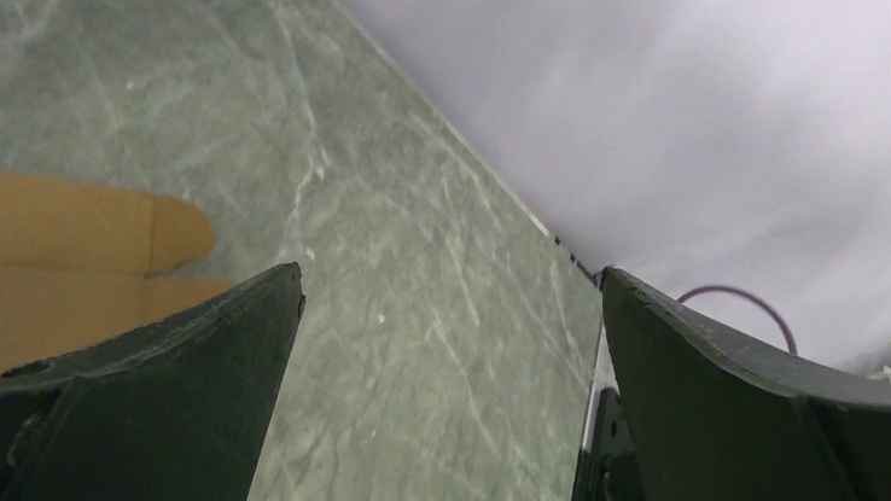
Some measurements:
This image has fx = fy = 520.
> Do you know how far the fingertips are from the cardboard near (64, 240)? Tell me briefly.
Around 0.224 m to the cardboard near (64, 240).
